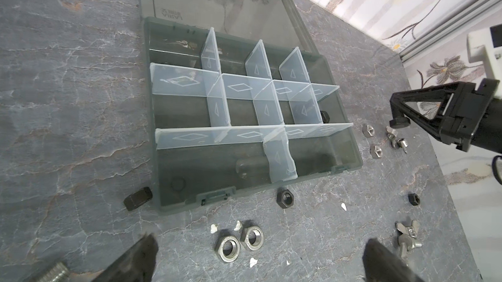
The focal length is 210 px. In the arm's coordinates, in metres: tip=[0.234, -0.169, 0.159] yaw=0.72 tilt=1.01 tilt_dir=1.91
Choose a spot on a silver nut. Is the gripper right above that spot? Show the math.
Silver nut: pixel (253, 237)
Spot straight below the gripper: (181, 240)
Error right in the picture ~ 0.083 m
Error up in the picture ~ 0.002 m
Picture right, in the arm's axes = (cos(yaw), sin(yaw)) = (cos(0.72), sin(0.72)) = (0.752, 0.659)
Picture up, in the arm's axes = (-sin(yaw), cos(yaw)) = (-0.659, 0.752)
Move = error right * picture right + error up * picture up = 0.083 * (0.752, 0.659) + 0.002 * (-0.659, 0.752) = (0.061, 0.056) m
Target = tip + move = (0.234, -0.169) + (0.061, 0.056) = (0.295, -0.113) m
Length of the move = sqrt(0.061**2 + 0.056**2) = 0.083 m
Lined up (within 0.02 m)? 0.083 >= 0.02, so no
